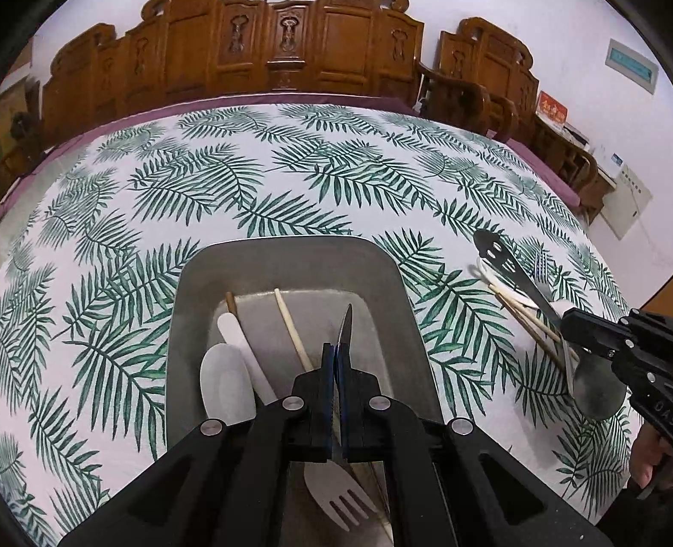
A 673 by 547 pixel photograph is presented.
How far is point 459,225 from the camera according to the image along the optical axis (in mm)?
277

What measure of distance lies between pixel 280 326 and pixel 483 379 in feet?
0.510

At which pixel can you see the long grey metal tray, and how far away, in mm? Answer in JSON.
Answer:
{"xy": [289, 260], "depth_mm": 165}

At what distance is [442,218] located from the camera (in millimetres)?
278

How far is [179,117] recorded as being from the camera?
41.6 centimetres

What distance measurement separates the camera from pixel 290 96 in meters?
0.863

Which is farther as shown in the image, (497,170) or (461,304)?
(497,170)

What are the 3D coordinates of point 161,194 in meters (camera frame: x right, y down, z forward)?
(-0.203, -0.094, 0.247)

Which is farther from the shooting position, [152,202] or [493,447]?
[152,202]

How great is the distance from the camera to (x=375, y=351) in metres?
0.171

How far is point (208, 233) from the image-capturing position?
0.716 feet

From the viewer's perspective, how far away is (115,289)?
16.8cm

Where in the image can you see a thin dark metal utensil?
[346, 327]

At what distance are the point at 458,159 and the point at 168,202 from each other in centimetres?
45.4

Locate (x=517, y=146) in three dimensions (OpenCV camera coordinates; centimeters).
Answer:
(90.9, -65.4, 98.4)

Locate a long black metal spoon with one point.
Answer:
[546,303]

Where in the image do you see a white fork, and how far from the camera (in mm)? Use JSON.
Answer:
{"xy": [341, 493], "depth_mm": 110}

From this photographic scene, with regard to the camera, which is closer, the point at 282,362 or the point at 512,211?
the point at 282,362

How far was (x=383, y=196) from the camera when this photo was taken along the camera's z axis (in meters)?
0.279

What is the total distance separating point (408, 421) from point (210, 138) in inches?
17.31

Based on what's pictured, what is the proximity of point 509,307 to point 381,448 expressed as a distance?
8.54 inches

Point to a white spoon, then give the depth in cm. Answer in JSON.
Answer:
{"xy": [227, 386], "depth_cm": 12.5}
